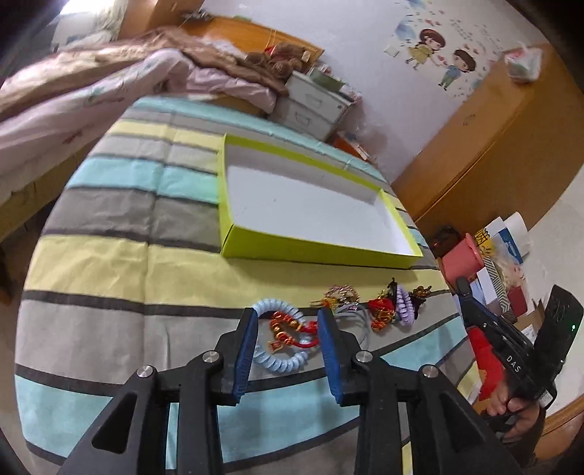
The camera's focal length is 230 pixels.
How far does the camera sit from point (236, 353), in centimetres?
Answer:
7.8 centimetres
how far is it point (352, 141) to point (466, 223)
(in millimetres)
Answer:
980 millimetres
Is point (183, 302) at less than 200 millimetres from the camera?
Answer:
yep
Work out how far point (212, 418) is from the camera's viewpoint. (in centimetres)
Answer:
4.9 centimetres
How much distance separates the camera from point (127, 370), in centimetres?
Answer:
8.8 centimetres
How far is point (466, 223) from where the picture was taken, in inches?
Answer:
34.3 inches
